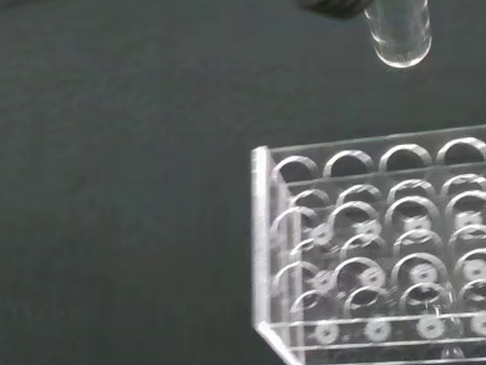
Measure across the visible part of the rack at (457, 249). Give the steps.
Real size ≈ 11.8 cm
Edge pixels: (442, 130), (455, 362)
Apparent size = √((455 - 442)² + (362 - 130)²) = 232 px
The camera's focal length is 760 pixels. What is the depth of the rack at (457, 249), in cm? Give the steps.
Distance from the camera = focal length · real size / apparent size = 760 · 11.8 / 232 = 38.7 cm
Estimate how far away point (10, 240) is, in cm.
43.6
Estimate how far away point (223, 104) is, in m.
0.447
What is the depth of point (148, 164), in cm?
43.9
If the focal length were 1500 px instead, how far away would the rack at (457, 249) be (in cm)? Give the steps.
Distance from the camera = focal length · real size / apparent size = 1500 · 11.8 / 232 = 76.3 cm
